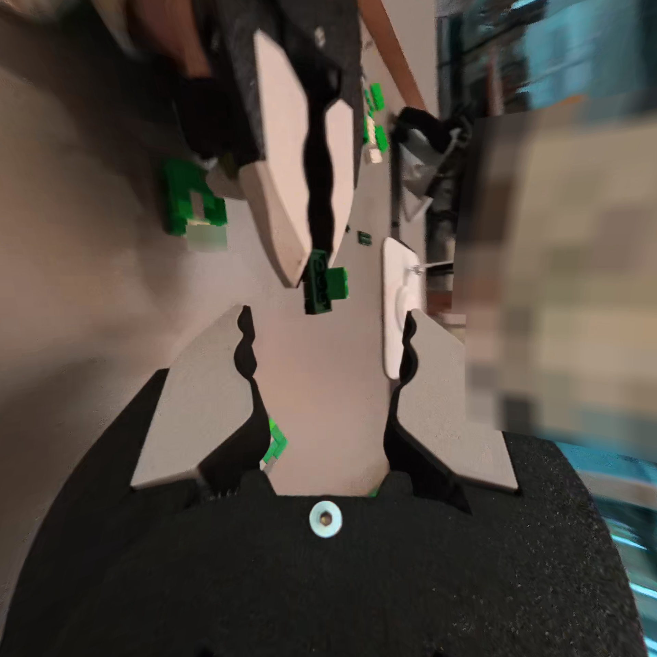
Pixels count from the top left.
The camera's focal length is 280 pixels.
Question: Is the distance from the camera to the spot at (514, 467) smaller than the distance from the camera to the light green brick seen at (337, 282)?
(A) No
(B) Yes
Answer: B

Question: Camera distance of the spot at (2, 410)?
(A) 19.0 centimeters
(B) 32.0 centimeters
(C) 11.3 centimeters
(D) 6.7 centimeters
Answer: C

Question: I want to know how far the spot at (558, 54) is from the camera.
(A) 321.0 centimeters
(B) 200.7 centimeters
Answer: A

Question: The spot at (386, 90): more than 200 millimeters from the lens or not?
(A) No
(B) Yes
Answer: B

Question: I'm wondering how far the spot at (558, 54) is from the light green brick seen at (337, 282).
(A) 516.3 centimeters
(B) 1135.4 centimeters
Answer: A

